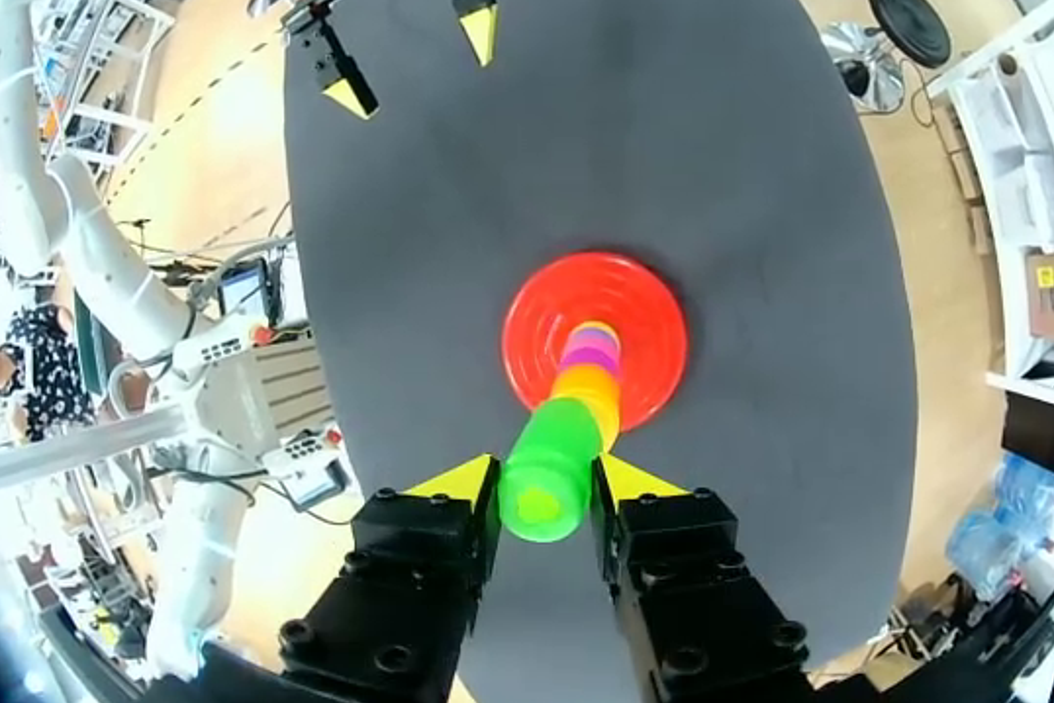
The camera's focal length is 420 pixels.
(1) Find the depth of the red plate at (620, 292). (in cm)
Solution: 36.4 centimetres
